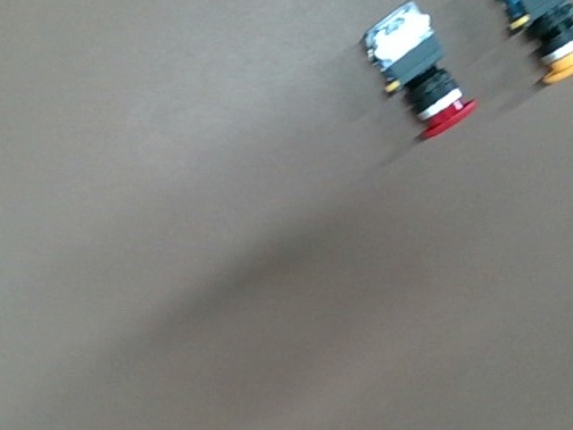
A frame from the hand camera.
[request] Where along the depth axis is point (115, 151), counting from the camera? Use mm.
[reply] about 414 millimetres
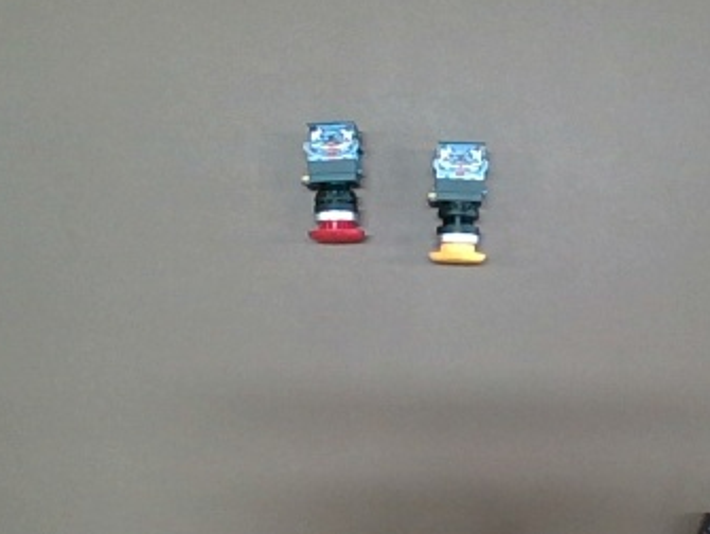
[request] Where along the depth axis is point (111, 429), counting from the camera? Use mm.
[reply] about 611 millimetres
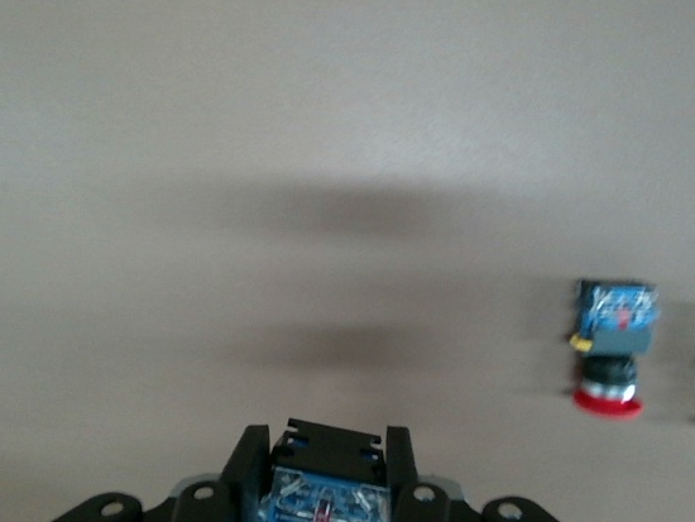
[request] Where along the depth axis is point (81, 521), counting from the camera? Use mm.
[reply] about 105 millimetres
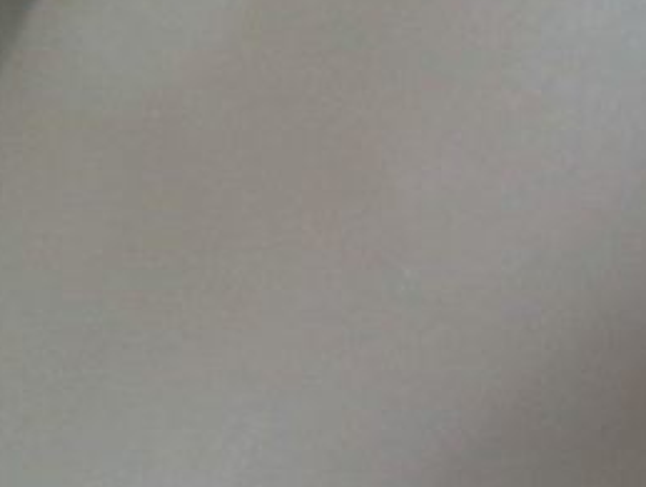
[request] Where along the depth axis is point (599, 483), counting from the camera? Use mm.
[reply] about 459 millimetres
